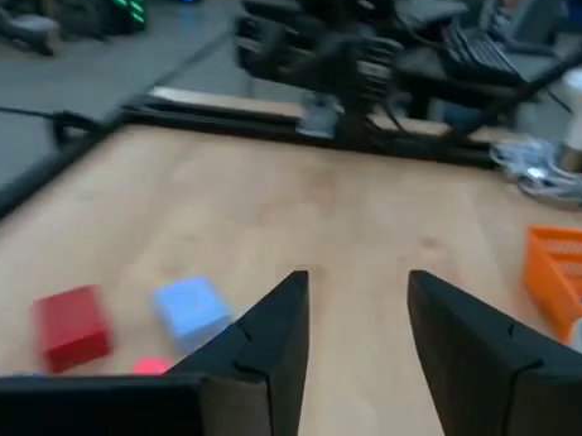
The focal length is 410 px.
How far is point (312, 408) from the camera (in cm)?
29.6
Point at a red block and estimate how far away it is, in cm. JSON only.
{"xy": [70, 321], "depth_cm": 30.4}
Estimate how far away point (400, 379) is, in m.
0.32
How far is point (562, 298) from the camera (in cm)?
35.2
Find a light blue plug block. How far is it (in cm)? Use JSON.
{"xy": [193, 310], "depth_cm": 32.7}
